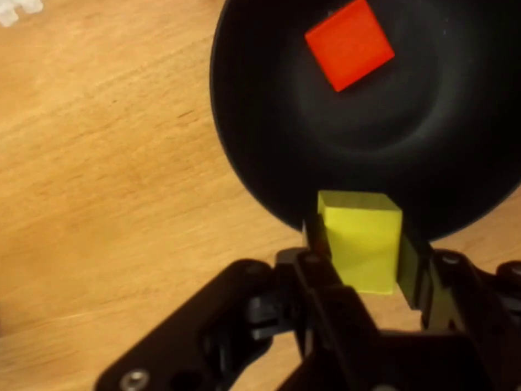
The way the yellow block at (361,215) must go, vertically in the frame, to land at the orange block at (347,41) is up.
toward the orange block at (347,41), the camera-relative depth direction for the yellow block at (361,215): farther
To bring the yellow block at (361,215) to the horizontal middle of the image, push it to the left.
